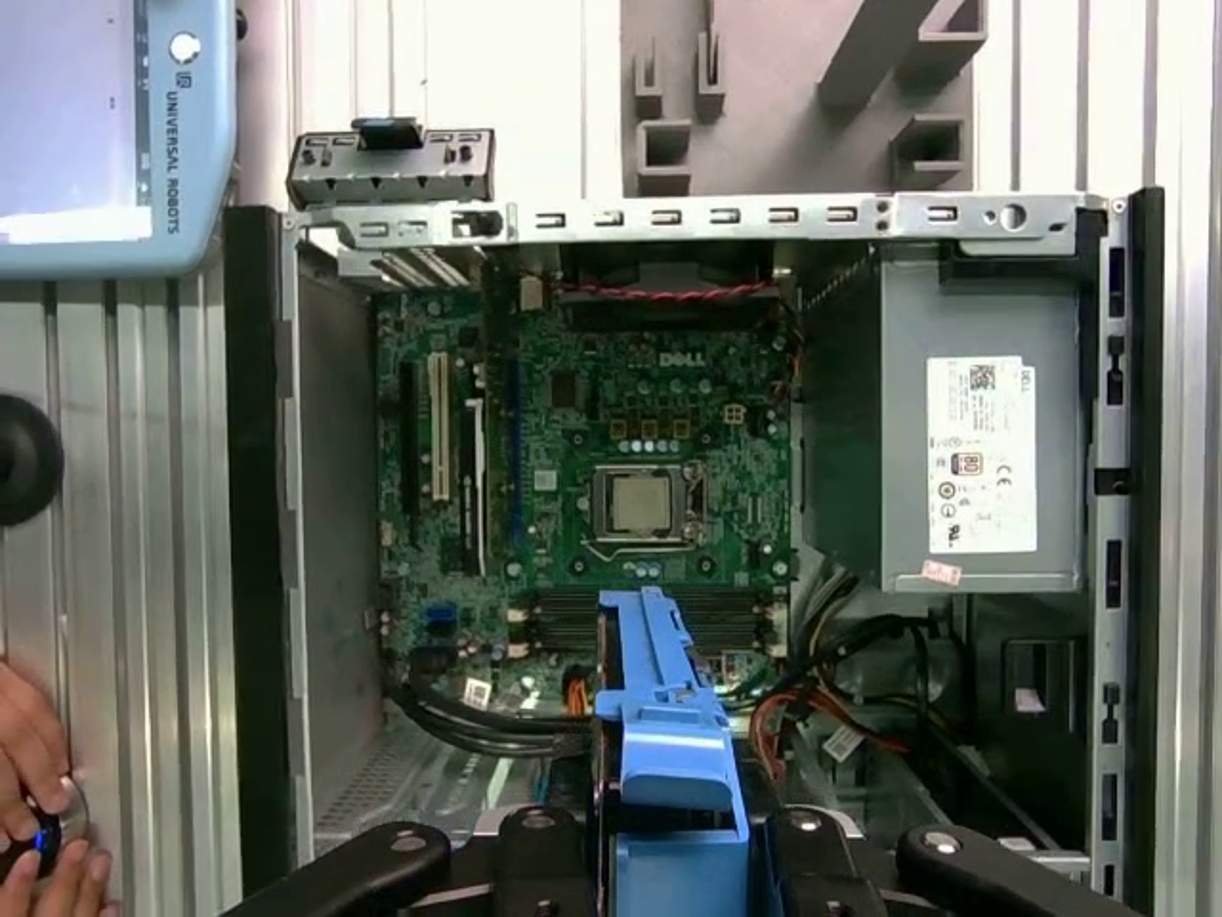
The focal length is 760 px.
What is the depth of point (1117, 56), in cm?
44.4
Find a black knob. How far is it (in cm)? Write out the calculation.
Pixel: (31, 449)
Edges: (32, 405), (32, 516)
Apparent size = 516 - 405 = 111 px
Physical size ~ 7.0 cm
Depth = focal length * physical size / apparent size = 760 * 7.0 / 111 = 47.9 cm
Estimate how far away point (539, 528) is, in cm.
44.6
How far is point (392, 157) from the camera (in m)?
0.329
